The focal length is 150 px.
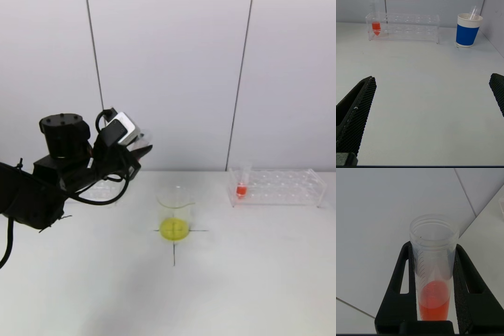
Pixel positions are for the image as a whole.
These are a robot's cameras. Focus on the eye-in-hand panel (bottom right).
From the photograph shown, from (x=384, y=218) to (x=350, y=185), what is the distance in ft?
0.278

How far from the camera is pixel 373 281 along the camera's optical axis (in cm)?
34.6

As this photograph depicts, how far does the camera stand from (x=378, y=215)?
31.1 cm

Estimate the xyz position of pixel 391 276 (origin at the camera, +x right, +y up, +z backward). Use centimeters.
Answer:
(-6.9, -5.8, -36.8)

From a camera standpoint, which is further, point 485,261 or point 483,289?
point 485,261

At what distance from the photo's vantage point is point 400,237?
352 mm

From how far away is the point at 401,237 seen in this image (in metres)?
0.353

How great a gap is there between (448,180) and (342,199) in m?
0.246

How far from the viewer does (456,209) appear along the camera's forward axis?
1.381 feet

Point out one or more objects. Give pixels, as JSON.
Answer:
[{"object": "test tube", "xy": [434, 272]}]

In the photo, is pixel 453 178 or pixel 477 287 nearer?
pixel 477 287

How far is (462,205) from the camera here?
0.428 m

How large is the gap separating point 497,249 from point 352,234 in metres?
0.314

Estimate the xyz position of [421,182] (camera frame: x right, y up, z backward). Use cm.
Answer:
(0.3, 15.4, -34.2)

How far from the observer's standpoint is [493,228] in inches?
15.63

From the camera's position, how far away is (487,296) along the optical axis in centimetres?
7.5

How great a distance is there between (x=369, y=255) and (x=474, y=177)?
34.3cm

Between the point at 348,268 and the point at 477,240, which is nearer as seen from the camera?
the point at 348,268
